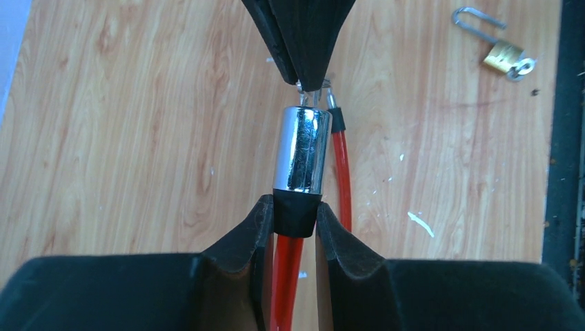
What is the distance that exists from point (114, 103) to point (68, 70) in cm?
9.8

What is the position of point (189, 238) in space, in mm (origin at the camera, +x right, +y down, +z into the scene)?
(-130, 84, 356)

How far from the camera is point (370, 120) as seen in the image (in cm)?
32.9

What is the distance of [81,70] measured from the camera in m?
0.420

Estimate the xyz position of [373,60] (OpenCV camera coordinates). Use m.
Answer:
(0.086, -0.123, 0.337)

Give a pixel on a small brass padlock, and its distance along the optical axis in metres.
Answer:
(503, 55), 0.299 metres

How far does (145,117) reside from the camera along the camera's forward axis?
389 millimetres

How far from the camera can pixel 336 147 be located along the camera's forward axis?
330mm

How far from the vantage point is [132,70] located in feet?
1.318

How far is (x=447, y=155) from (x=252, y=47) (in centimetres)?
26.0

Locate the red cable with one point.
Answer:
[286, 276]

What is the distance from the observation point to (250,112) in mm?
360

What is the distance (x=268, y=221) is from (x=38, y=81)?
0.511m

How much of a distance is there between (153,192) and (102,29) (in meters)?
0.253

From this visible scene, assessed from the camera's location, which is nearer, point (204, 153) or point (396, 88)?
point (396, 88)

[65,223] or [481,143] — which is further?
[65,223]

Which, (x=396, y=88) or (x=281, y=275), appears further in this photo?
(x=396, y=88)

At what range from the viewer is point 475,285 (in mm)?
32

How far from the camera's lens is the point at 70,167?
404mm
